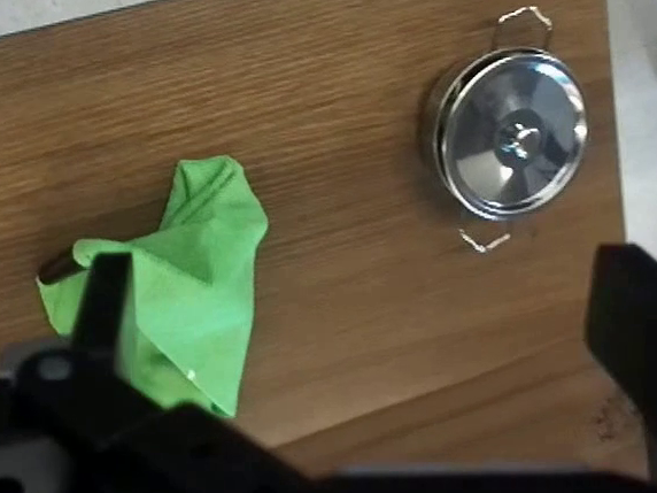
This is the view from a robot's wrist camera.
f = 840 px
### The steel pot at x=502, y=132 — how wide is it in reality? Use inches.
3.7 inches

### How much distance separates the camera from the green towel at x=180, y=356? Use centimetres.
46.0 centimetres

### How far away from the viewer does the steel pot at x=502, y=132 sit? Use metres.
0.477 metres

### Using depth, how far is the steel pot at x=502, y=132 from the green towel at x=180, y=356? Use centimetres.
22.0 centimetres

